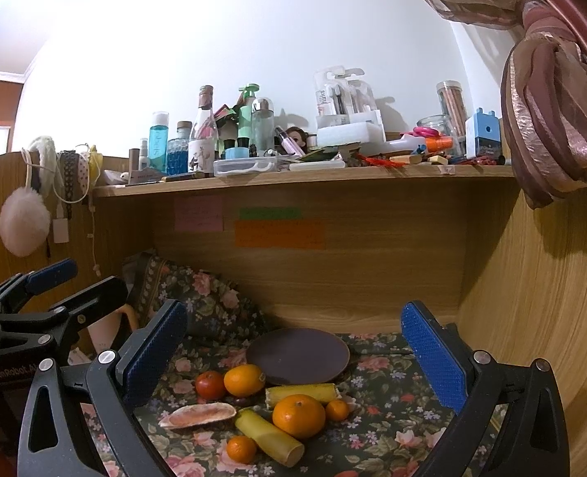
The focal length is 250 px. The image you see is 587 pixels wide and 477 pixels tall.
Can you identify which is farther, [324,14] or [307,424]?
[324,14]

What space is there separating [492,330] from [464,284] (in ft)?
0.525

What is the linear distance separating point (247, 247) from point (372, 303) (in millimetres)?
306

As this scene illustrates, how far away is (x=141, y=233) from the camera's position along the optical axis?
0.586m

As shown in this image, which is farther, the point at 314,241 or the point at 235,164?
the point at 314,241

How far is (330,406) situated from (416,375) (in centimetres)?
17.7

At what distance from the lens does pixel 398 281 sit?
506 millimetres

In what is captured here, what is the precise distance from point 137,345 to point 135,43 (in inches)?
40.56

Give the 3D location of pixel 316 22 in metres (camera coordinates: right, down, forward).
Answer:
(0.057, -0.530, 0.454)

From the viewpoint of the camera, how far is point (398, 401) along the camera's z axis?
0.311m

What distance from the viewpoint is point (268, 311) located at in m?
0.588

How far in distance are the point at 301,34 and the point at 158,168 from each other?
462 mm

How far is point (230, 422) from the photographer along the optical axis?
0.930 feet

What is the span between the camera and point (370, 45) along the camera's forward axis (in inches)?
17.37

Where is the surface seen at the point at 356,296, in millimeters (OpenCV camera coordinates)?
(136, 127, 534)

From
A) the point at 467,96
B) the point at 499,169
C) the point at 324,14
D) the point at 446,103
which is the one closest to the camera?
the point at 499,169

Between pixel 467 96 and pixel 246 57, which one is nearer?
pixel 467 96

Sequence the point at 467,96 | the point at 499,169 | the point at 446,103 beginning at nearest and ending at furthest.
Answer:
the point at 499,169 → the point at 446,103 → the point at 467,96

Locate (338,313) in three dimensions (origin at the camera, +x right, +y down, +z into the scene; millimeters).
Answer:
(100, 169, 549)

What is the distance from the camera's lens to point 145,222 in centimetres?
60.3

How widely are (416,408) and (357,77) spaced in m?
0.595

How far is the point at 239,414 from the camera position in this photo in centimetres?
27.1

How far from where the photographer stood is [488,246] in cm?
35.2
